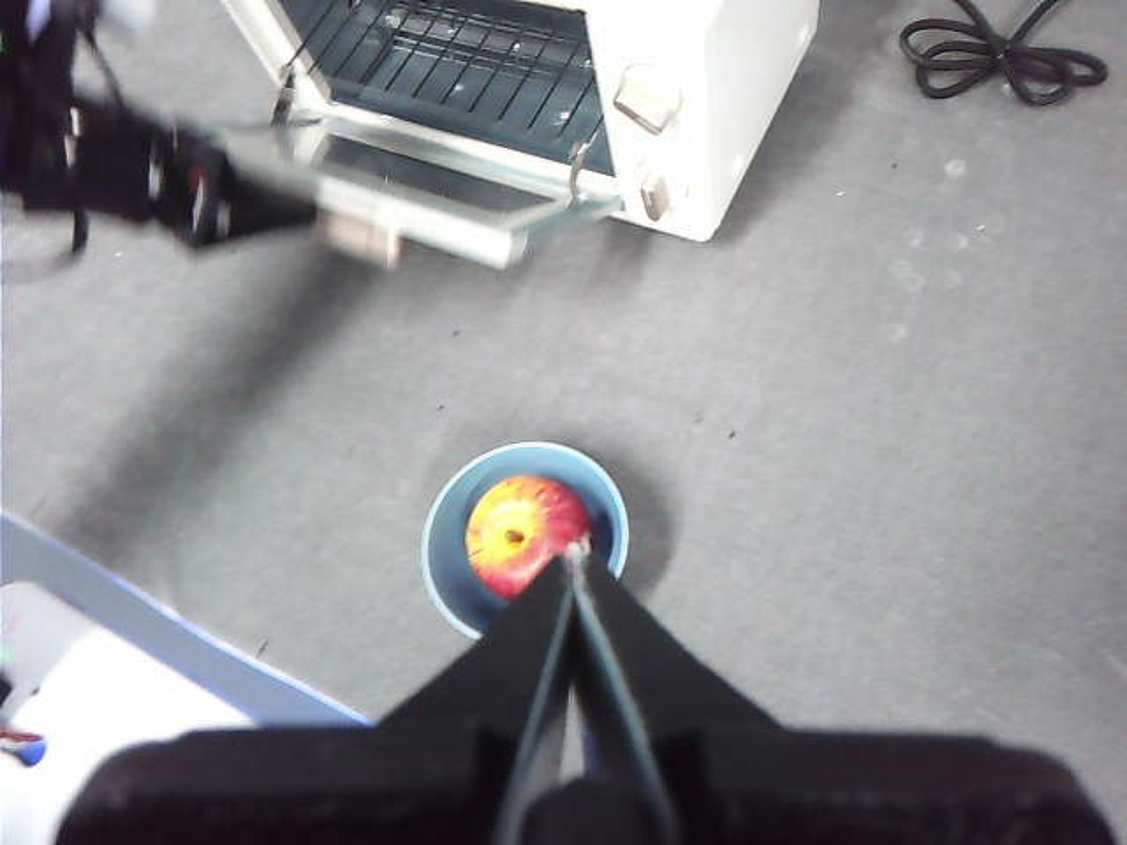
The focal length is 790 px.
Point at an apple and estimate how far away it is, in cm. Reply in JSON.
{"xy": [525, 520], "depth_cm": 45.4}
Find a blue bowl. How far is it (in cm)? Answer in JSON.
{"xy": [464, 599], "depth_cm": 46.1}
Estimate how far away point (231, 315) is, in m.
0.629
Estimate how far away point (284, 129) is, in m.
0.676
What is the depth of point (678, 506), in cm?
50.6
